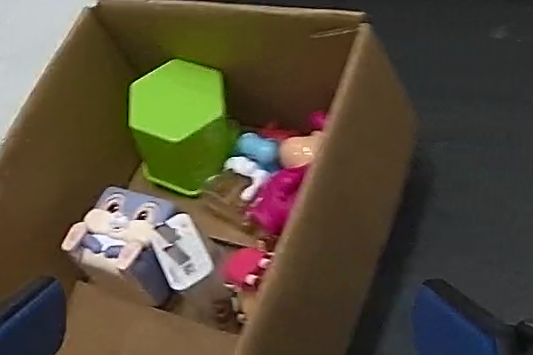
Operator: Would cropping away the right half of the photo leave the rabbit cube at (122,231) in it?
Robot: Yes.
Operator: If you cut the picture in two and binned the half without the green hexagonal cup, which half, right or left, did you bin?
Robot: Right.
